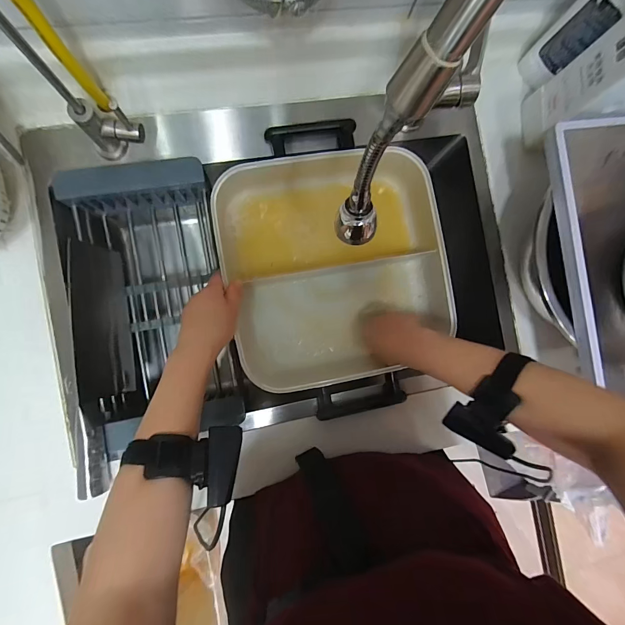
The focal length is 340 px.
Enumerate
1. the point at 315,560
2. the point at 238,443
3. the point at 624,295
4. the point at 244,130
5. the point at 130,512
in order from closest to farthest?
the point at 130,512 < the point at 315,560 < the point at 238,443 < the point at 624,295 < the point at 244,130

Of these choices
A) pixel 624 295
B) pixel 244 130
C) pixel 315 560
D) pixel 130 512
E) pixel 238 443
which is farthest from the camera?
pixel 244 130

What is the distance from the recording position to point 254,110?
1.650 ft

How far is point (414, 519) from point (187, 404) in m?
0.25

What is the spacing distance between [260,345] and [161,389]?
0.640 feet

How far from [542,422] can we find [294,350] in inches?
12.76

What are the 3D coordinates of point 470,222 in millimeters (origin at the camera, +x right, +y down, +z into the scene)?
(250, -142, 543)

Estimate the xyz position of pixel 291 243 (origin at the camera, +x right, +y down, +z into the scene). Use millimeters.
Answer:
(-32, -106, 526)

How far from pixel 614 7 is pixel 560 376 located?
1.450 ft

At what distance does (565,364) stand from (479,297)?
0.502 feet

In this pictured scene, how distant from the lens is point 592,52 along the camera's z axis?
416 millimetres

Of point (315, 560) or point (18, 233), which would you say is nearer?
point (315, 560)

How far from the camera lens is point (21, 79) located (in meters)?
0.43

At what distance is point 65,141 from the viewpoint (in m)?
0.46

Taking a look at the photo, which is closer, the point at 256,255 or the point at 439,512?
the point at 439,512

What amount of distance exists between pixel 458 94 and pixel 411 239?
19.9 centimetres

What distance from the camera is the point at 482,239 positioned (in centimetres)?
53.2

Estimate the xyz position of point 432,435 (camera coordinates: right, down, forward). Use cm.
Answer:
(17.6, 18.1, 50.4)

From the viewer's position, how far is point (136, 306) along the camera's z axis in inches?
20.86

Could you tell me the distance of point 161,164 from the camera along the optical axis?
48.1 cm

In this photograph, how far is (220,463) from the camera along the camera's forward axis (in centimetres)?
32.3

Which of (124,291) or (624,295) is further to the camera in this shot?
(124,291)

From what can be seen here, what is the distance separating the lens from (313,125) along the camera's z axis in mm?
468
